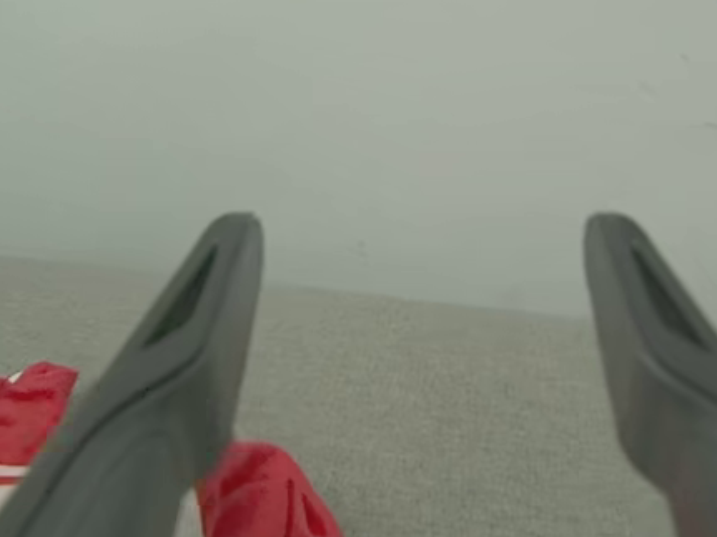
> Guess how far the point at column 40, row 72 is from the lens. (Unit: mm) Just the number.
686
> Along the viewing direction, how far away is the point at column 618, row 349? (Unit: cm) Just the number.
8.8
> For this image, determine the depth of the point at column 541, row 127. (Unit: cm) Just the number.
61.7
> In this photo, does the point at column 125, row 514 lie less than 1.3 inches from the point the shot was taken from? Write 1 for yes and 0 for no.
0
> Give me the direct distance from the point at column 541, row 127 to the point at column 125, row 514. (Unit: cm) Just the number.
58.1
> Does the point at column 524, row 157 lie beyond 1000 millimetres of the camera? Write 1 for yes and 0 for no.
0
